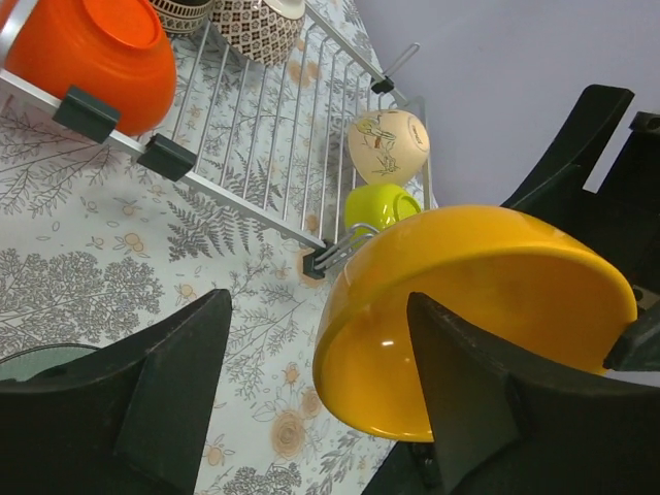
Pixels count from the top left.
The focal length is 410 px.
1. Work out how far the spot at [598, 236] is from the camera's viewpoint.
~207 mm
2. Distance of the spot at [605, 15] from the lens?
~548 mm
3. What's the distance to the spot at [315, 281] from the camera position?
~453 mm
